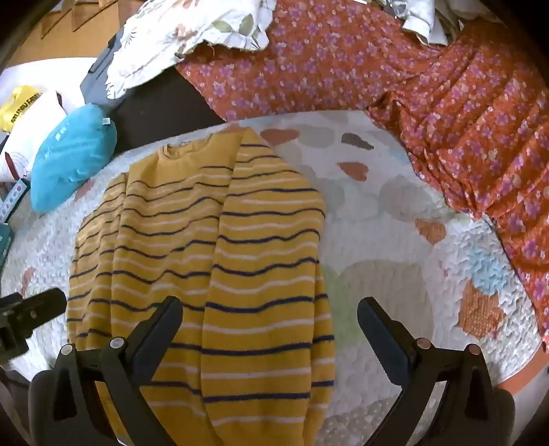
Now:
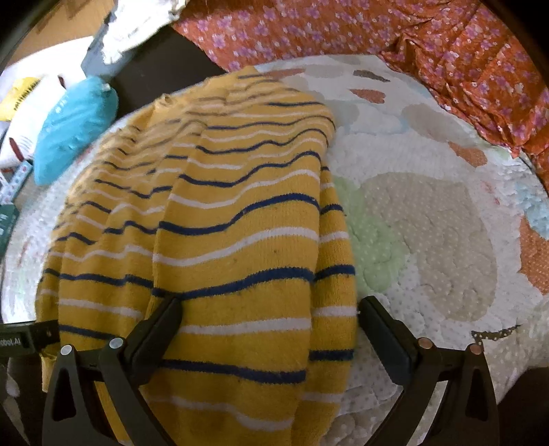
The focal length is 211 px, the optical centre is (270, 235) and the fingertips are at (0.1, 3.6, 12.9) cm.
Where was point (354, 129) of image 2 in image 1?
[340, 216]
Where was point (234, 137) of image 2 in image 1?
[247, 226]
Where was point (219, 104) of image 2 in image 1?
[226, 174]
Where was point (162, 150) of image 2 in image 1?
[180, 222]
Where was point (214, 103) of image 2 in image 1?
[222, 174]
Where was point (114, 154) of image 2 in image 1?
[131, 216]
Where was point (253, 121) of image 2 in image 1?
[260, 209]
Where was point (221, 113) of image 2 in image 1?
[231, 191]
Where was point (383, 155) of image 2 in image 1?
[359, 244]
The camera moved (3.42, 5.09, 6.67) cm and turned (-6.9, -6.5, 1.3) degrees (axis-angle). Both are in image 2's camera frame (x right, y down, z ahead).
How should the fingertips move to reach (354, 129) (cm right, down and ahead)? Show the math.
In image 1: (340, 216)
Lens distortion: too large to triangulate
Depth by eye ≈ 18.7 cm
Right of the camera ≈ 8.7 cm
Down from the camera ≈ -11.0 cm
From the fingertips = (right, down, depth) - fingertips = (8.7, -11.0, 18.7) - (0.1, 3.6, 12.9) = (8.6, -14.6, 5.8) cm
Between the fingers? no
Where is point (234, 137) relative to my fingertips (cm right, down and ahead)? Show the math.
In image 1: (247, 226)
Lens distortion: too large to triangulate
Depth by eye ≈ 17.7 cm
Right of the camera ≈ -3.4 cm
Down from the camera ≈ -9.1 cm
From the fingertips = (right, down, depth) - fingertips = (-3.4, -9.1, 17.7) - (0.1, 3.6, 12.9) = (-3.5, -12.7, 4.8) cm
Between the fingers? no
